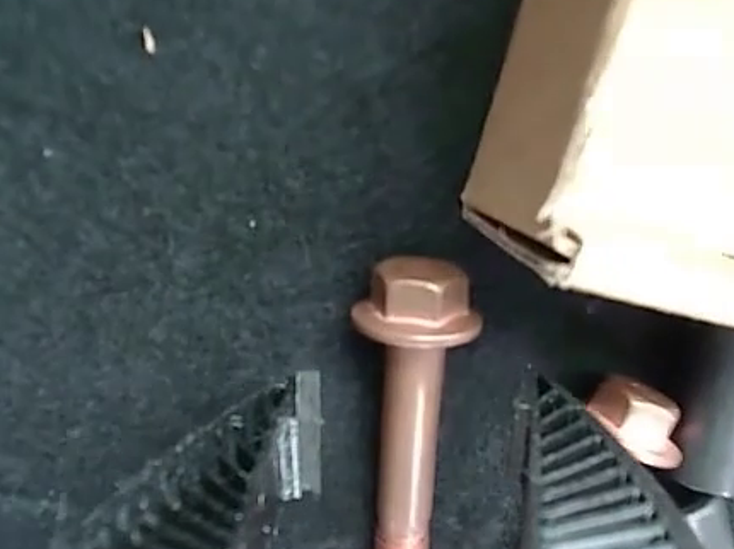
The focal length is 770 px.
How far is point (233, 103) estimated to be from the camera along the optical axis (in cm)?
11.4

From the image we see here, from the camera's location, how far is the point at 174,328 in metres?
0.120

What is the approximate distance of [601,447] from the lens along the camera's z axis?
100 mm

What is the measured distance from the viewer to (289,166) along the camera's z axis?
0.118 meters

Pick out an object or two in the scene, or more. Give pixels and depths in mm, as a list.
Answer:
- outermost bolt (407, 522): 125 mm
- neighbour bolt (634, 416): 121 mm

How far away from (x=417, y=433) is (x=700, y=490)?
0.046m

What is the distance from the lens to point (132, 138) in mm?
114

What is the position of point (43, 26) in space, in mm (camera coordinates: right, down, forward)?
(-45, -34, 109)

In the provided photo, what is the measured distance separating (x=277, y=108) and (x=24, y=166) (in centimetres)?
3.7

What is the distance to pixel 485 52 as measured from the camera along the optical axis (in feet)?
0.388

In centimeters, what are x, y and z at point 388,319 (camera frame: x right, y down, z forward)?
(0.3, 0.7, 11.6)

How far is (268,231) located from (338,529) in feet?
0.174

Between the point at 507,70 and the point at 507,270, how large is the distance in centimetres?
3.1

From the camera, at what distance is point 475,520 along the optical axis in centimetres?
13.6

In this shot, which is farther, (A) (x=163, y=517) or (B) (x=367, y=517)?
(B) (x=367, y=517)

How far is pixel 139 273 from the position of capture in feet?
0.387

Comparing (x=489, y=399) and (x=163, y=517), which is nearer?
(x=163, y=517)
